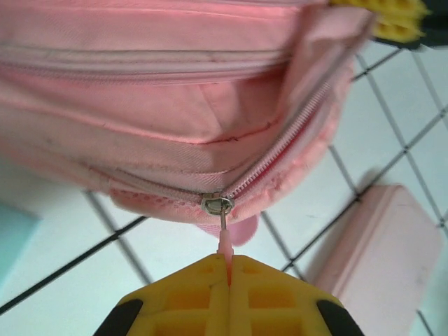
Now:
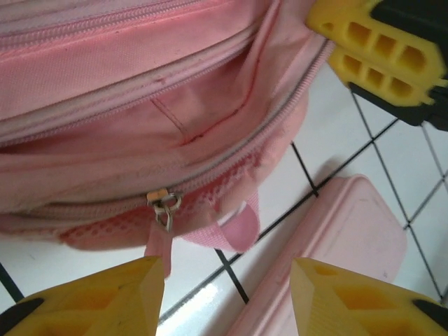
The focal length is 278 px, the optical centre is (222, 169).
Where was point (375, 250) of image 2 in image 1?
[414, 248]
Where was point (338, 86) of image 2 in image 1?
[374, 105]
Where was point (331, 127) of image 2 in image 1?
[370, 142]
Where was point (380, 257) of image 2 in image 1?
[419, 254]
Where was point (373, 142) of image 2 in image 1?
[406, 152]
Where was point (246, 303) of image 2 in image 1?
hidden
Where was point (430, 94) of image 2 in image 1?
moved
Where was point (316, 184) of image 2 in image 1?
[358, 191]
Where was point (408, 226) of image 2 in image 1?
[442, 225]
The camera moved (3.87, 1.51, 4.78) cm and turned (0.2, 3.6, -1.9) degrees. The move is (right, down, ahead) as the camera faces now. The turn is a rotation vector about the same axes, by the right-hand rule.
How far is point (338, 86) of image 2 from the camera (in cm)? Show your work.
Same point in image 1: (374, 105)
Lens distortion: small
Without the rotation = (374, 105) rotated by (-0.2, -3.6, 1.9) degrees = (354, 113)
Disparity in y = 113 - 86 = 27 px
Pixels from centre = 113 - 169 = -56 px
Depth = (focal length * move down - pixels from centre * move ahead) / disparity = (278 * 1.51 - (-56) * 4.78) / 27 = (419.78 - (-267.68)) / 27 = 687.46 / 27 = 25.5 cm
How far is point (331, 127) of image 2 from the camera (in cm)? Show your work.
Same point in image 1: (370, 142)
Lens distortion: small
Without the rotation = (370, 142) rotated by (-0.2, -3.6, 1.9) degrees = (349, 148)
Disparity in y = 148 - 127 = 21 px
Pixels from centre = 148 - 169 = -21 px
Depth = (focal length * move down - pixels from centre * move ahead) / disparity = (278 * 1.51 - (-21) * 4.78) / 21 = (419.78 - (-100.38)) / 21 = 520.16 / 21 = 24.8 cm
